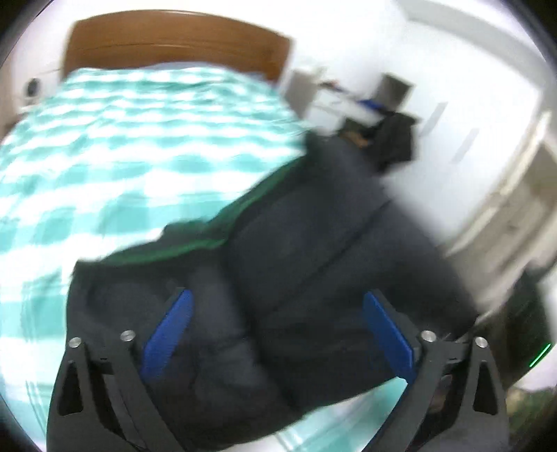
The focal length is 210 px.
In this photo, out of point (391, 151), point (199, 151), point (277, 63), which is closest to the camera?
point (199, 151)

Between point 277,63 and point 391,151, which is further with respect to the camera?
point 391,151

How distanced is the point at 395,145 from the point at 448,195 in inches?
29.44

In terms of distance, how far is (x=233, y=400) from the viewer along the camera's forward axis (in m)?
0.20

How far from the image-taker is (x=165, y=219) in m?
0.39

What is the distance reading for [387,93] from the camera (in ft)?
6.39

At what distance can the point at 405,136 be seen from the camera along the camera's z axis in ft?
5.43

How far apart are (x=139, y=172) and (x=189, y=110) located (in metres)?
0.58

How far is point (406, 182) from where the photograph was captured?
6.569 ft

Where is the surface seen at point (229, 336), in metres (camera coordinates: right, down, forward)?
(-0.059, 0.136, 0.249)

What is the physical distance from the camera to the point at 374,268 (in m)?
0.19

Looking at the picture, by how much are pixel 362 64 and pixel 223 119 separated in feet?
6.63

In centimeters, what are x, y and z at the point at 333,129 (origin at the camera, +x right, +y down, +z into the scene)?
(54.6, -96.8, 182.2)

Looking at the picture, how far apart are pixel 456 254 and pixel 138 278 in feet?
8.00

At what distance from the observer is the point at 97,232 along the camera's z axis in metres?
0.29

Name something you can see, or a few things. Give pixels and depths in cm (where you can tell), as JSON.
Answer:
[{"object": "dark garment", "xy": [397, 139], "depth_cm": 168.1}, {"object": "white desk", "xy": [341, 104], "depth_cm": 159.2}, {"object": "black padded jacket", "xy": [313, 278]}, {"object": "brown wooden headboard", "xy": [174, 38]}]

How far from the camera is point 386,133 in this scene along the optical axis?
1664 mm

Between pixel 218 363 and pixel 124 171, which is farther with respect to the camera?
pixel 124 171
